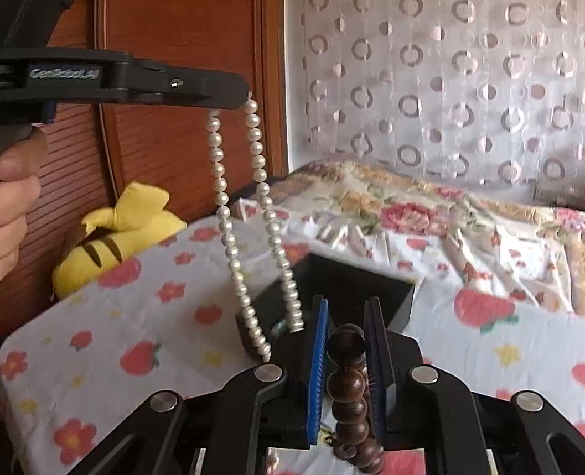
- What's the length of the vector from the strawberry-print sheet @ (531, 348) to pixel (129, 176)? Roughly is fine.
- 1026 millimeters.
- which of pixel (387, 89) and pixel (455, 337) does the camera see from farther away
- Pixel (387, 89).
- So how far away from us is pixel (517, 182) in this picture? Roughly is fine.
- 1695 millimeters.
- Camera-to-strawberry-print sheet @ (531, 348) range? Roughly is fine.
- 280 millimeters.
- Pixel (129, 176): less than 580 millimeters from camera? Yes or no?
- No.
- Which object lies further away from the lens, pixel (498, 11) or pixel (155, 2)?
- Pixel (498, 11).
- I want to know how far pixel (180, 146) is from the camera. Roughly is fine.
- 1072 millimeters.
